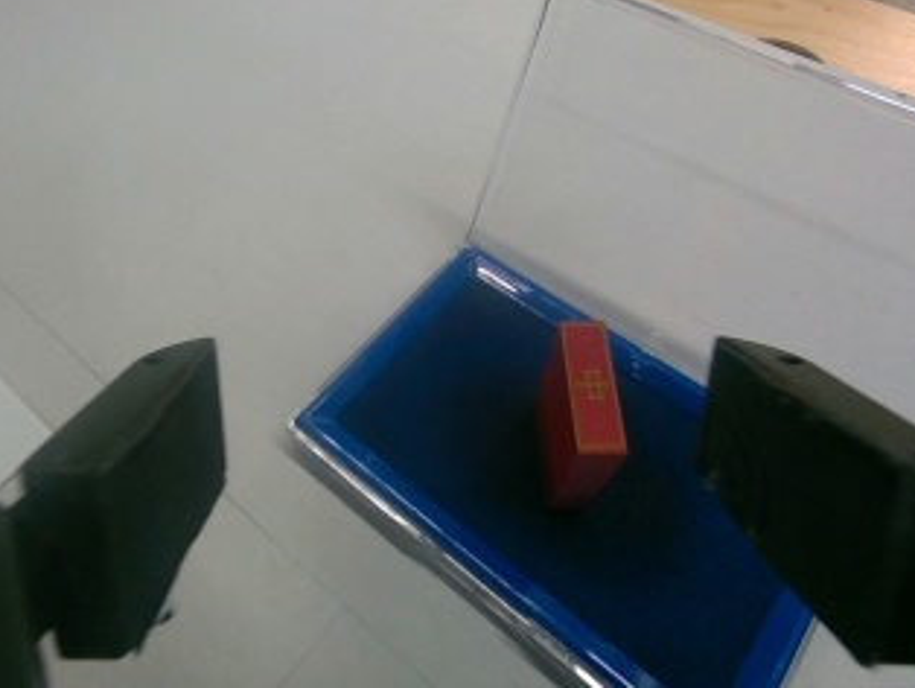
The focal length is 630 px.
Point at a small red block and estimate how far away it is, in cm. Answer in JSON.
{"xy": [581, 412], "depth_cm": 13.2}
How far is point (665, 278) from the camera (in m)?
0.220
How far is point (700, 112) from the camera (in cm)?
26.4
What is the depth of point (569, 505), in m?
0.159
